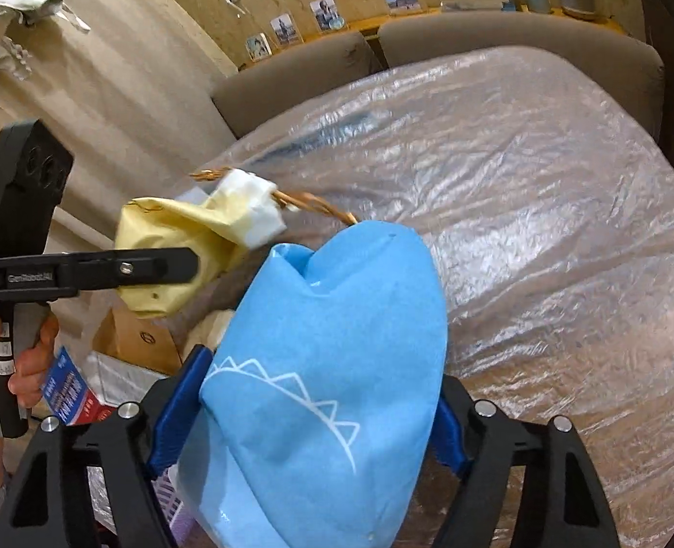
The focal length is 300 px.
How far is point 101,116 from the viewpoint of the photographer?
85.7 cm

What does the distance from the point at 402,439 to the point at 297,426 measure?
0.098 ft

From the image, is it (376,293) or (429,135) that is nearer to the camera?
(376,293)

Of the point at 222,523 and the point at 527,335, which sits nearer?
the point at 222,523

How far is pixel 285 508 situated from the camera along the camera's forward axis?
6.2 cm

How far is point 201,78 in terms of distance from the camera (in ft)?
3.908

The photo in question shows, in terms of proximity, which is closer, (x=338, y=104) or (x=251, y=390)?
(x=251, y=390)

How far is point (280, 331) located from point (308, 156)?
7.11 inches

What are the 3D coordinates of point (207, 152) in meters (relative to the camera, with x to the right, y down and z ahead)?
(-0.658, -0.633, 1.347)

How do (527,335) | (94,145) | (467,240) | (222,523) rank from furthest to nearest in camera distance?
(94,145) > (467,240) > (527,335) > (222,523)

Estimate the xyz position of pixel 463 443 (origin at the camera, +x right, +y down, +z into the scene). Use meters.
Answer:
(0.036, 0.046, 0.067)

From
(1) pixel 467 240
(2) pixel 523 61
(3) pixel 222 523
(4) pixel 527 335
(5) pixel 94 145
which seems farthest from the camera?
(5) pixel 94 145

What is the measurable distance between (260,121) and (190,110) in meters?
0.369

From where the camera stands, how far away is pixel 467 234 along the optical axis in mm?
137

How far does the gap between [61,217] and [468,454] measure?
1382mm

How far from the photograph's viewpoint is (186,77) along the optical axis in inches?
43.82

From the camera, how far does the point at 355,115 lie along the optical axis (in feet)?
0.743

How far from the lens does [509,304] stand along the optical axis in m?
0.113

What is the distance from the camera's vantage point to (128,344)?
167 mm

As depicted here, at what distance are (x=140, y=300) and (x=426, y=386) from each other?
13.8cm

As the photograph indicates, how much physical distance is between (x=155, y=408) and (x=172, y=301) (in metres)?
0.082

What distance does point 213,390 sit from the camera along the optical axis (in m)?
0.080

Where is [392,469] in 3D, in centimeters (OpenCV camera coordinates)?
(1.7, 5.5, 7.1)
